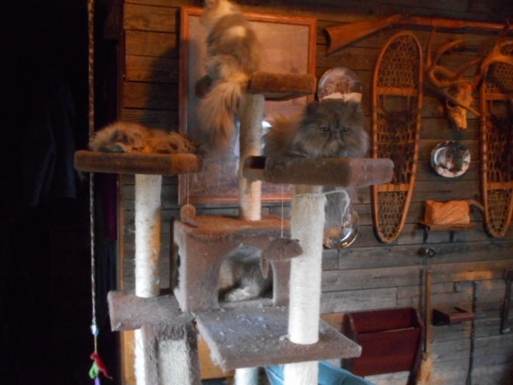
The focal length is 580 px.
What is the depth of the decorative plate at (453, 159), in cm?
270.4
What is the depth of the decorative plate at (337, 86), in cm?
248.5
